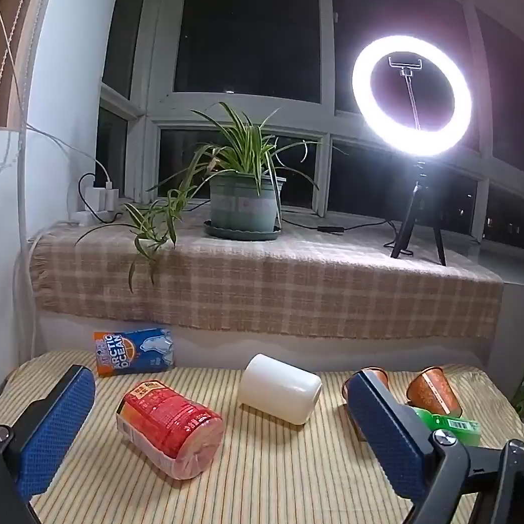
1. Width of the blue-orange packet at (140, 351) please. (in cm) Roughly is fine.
~6 centimeters
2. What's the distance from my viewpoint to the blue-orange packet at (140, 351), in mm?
~444 millimeters
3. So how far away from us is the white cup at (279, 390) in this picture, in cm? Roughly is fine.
~36 centimeters
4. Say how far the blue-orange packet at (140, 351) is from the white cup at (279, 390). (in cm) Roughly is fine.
~21 centimeters
